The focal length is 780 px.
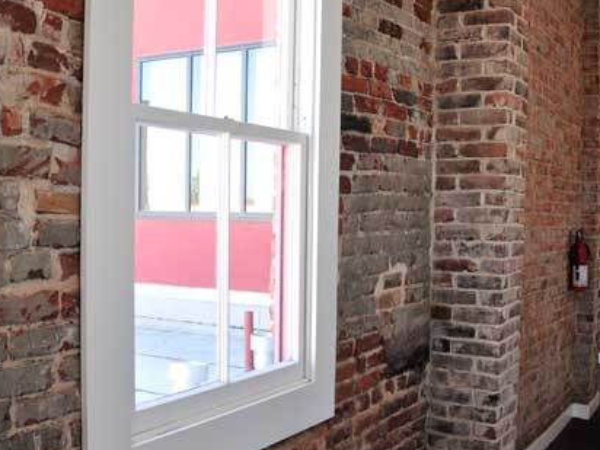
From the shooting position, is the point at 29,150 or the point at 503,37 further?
the point at 503,37

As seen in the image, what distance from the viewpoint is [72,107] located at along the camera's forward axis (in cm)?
183

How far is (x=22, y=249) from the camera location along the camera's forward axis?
1.74 m

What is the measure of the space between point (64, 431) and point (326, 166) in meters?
1.34

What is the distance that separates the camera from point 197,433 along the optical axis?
2233mm

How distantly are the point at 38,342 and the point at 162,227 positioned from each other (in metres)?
0.53

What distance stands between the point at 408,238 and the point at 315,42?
3.60 ft

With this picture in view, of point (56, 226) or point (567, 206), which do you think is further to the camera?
point (567, 206)

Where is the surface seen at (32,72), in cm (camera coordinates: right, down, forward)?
(-58, -33, 175)

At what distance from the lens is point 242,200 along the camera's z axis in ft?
8.32

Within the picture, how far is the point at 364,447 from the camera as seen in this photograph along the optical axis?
10.4ft

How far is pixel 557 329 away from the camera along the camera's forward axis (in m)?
5.21

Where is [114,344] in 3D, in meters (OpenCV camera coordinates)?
(-0.45, 0.29, 1.94)

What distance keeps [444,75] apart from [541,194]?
1435mm

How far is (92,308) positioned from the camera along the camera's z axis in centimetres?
189

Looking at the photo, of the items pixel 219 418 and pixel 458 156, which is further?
pixel 458 156

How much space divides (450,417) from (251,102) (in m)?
1.91

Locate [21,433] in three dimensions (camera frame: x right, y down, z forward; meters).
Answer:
(-0.61, 0.45, 1.75)

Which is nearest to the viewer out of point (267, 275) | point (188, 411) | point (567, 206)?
point (188, 411)

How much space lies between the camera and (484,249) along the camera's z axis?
3556 millimetres

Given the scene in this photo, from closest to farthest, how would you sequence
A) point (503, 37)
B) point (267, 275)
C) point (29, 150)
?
point (29, 150), point (267, 275), point (503, 37)

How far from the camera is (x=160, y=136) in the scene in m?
2.20

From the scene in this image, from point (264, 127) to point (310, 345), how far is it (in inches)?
31.6
